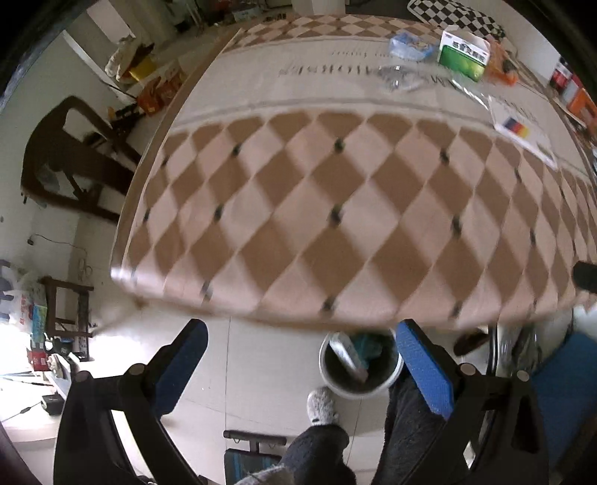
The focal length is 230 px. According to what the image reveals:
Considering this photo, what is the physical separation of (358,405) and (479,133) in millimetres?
933

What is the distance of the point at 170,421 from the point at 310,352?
0.923 metres

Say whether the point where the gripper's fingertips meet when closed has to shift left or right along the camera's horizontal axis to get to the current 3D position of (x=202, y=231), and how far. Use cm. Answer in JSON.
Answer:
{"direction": "left", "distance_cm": 10.4}

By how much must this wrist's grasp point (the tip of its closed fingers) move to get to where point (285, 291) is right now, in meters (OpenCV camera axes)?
(-0.014, -0.004, 0.058)

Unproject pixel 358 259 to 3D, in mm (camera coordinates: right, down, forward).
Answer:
(46, 5, 185)

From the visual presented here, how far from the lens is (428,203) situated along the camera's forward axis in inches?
7.26

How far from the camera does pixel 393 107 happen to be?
21.9 cm

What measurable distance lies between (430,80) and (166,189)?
0.406 m

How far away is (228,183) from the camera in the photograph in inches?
8.96

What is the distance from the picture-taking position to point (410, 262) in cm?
17.6

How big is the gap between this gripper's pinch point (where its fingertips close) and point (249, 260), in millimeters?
90

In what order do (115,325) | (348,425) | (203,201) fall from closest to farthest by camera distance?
(203,201) < (348,425) < (115,325)

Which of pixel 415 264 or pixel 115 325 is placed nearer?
pixel 415 264

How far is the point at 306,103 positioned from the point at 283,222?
0.167m

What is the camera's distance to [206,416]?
32.21 inches

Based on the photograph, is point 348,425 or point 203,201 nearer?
point 203,201

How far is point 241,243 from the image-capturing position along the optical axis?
0.207 metres

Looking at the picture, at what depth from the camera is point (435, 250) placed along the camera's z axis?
6.84 inches

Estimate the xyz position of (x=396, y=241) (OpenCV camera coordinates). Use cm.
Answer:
(7.9, -1.1, 18.2)

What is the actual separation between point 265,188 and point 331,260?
0.098 meters

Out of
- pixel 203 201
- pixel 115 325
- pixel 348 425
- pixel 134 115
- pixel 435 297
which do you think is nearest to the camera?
pixel 435 297

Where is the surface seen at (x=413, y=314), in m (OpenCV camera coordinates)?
(0.091, 0.050, 0.167)

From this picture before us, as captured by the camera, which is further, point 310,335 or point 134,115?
point 134,115

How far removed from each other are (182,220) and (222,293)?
9.9 centimetres

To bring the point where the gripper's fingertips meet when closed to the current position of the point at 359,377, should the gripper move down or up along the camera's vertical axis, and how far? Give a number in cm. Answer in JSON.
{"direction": "down", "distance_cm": 34.1}

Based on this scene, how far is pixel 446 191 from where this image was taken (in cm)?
18.4

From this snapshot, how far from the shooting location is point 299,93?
0.251 m
